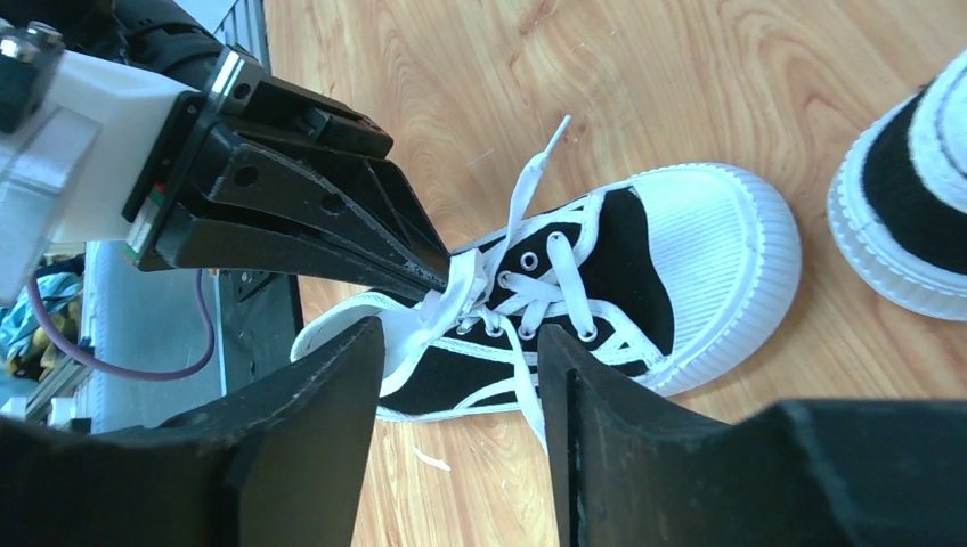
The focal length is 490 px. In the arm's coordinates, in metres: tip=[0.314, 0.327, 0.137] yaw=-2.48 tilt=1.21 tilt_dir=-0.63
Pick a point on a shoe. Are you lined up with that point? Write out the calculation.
Shoe: at (898, 193)
Spot straight below the gripper: (612, 353)
Offset right in the picture ≈ 0.112 m
Offset up in the picture ≈ 0.035 m
Picture right, in the arm's axes = (cos(yaw), sin(yaw)) = (cos(-2.48), sin(-2.48)) = (-0.789, -0.614)
Picture up, in the arm's axes = (-sin(yaw), cos(yaw)) = (0.614, -0.789)
Move = offset right × picture right + offset up × picture up = 0.112 × (-0.789, -0.614) + 0.035 × (0.614, -0.789) = (-0.067, -0.096) m
Goal = tip + move = (0.314, 0.327) + (-0.067, -0.096) = (0.247, 0.231) m
Distance to move = √((-0.067)² + (-0.096)²) = 0.117 m
Lined up (within 0.02 m)? 0.117 ≥ 0.02, so no
